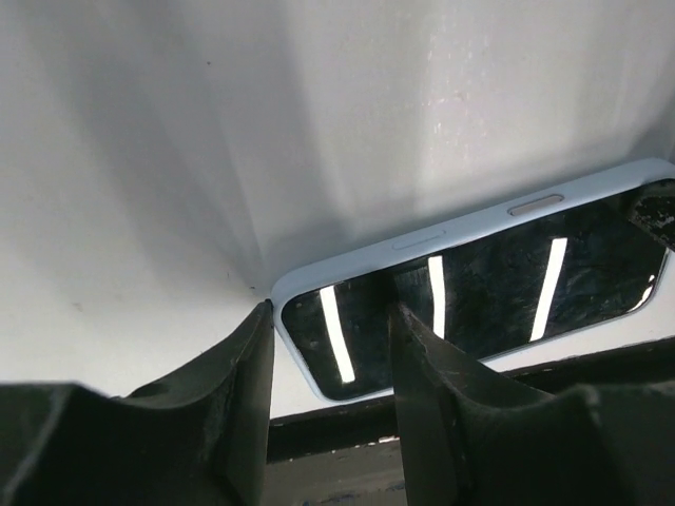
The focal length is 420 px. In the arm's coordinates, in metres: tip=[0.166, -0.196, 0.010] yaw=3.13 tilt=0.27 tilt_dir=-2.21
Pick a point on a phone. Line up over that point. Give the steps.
Phone: pixel (531, 269)
Where the gripper would land: (333, 304)
Gap right in the image ≈ 0.071 m
Gap up in the image ≈ 0.010 m
Image right, in the arm's axes = (cos(yaw), sin(yaw)) = (cos(3.13), sin(3.13)) = (-1.000, 0.012)
Image up, in the arm's axes = (-sin(yaw), cos(yaw)) = (-0.012, -1.000)
Move = gap right × image right + gap up × image up = 0.071 × (-1.000, 0.012) + 0.010 × (-0.012, -1.000) = (-0.071, -0.009) m
Goal = tip + move = (0.166, -0.196) + (-0.071, -0.009) = (0.095, -0.205) m
Length of the move = √((-0.071)² + (-0.009)²) = 0.072 m
Already lined up (within 0.02 m)? 0.072 ≥ 0.02, so no
